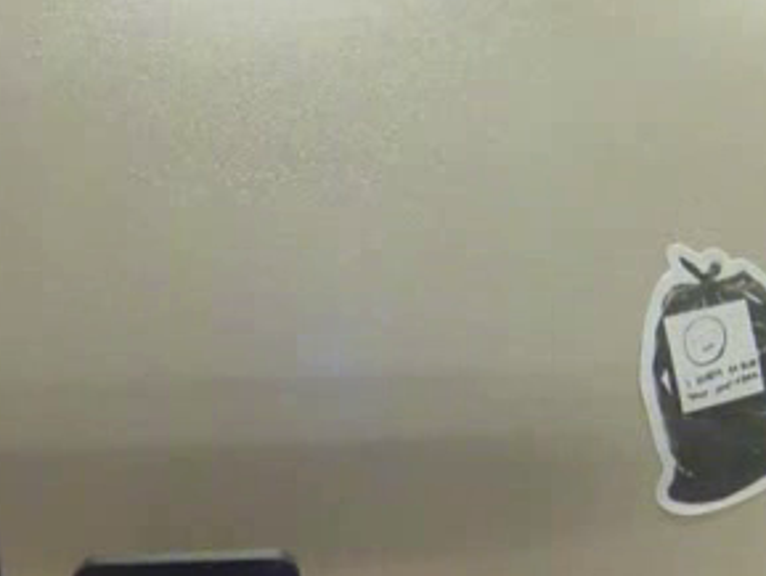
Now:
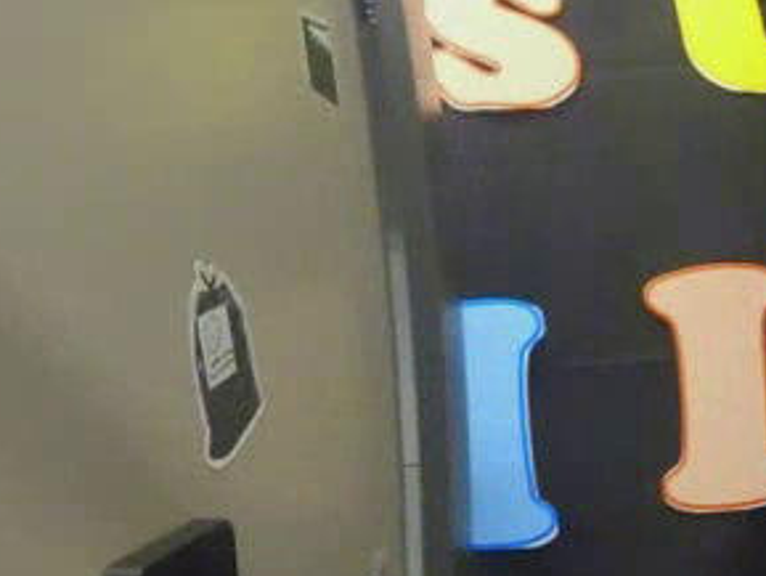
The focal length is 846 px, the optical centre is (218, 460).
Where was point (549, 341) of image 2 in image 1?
hidden
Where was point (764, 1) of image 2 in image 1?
hidden
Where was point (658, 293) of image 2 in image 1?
hidden
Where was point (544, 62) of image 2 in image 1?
hidden
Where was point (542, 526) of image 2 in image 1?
hidden
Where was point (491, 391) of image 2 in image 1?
hidden
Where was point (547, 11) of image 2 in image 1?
hidden
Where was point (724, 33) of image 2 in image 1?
hidden
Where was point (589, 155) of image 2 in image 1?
hidden
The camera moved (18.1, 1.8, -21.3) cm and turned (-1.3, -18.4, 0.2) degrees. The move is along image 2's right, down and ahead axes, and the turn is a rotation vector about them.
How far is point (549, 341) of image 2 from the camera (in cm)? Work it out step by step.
In image 1: hidden, so can't triangulate
Estimated depth ≈ 87.3 cm
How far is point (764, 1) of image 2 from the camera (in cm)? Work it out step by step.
In image 1: hidden, so can't triangulate
Estimated depth ≈ 73.7 cm
